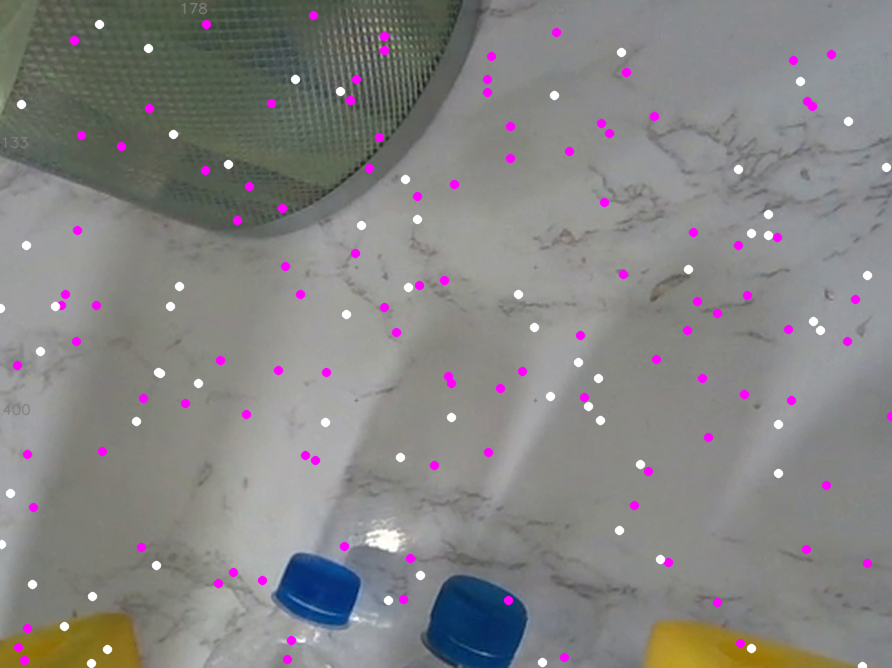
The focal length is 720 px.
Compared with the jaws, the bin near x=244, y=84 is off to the left.
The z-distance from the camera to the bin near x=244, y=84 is 23.7 cm.
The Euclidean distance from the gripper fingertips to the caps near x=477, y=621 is 14.4 cm.
